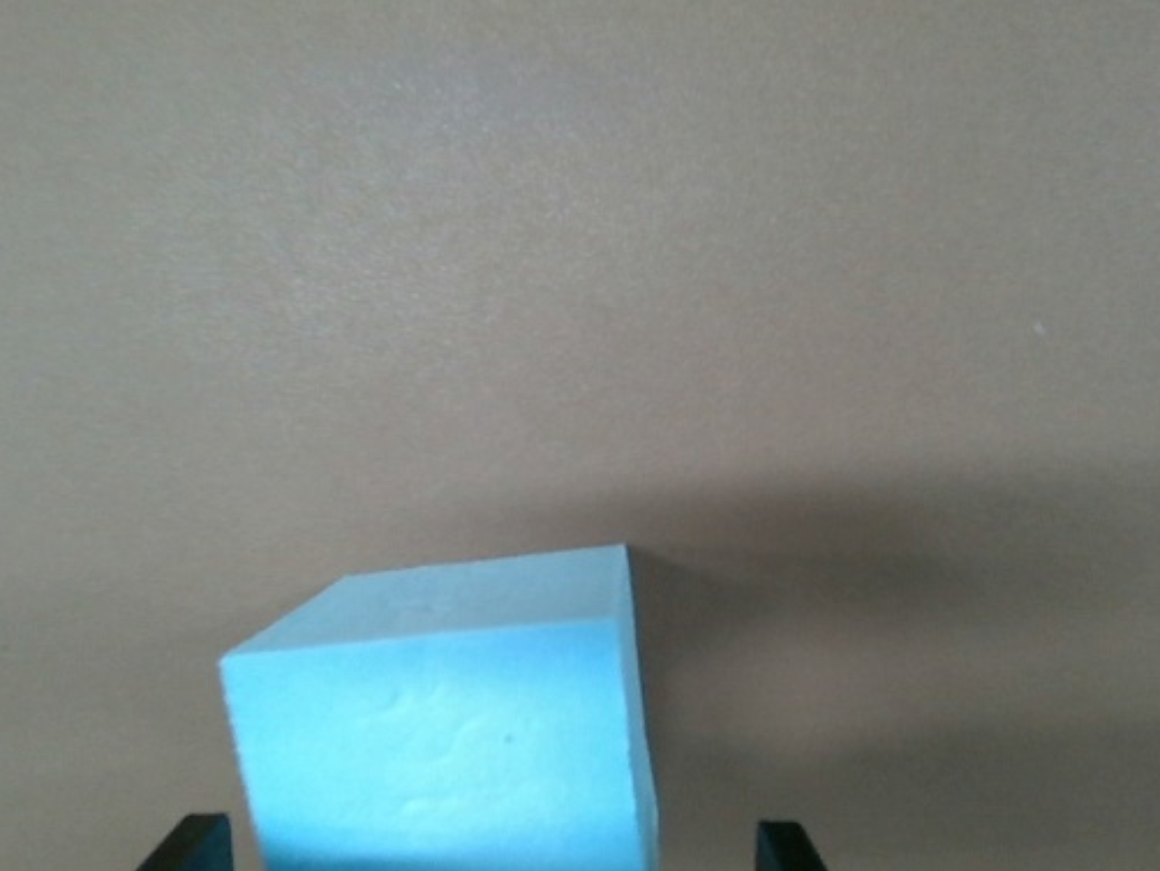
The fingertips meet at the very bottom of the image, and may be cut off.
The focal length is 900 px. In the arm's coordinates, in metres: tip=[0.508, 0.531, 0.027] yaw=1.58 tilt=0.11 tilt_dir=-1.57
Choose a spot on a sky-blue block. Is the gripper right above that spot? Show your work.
Sky-blue block: pixel (442, 768)
Going straight down, the gripper lands at: (501, 839)
Error right in the image ≈ -0.003 m
Error up in the image ≈ 0.027 m
Image right, in the arm's axes = (cos(yaw), sin(yaw)) = (cos(1.58), sin(1.58)) = (-0.009, 1.000)
Image up, in the arm's axes = (-sin(yaw), cos(yaw)) = (-1.000, -0.009)
Move = error right × image right + error up × image up = -0.003 × (-0.009, 1.000) + 0.027 × (-1.000, -0.009) = (-0.027, -0.003) m
Target = tip + move = (0.508, 0.531) + (-0.027, -0.003) = (0.481, 0.528) m
Distance to move = √((-0.027)² + (-0.003)²) = 0.027 m
Lined up (within 0.02 m)? 0.027 ≥ 0.02, so no
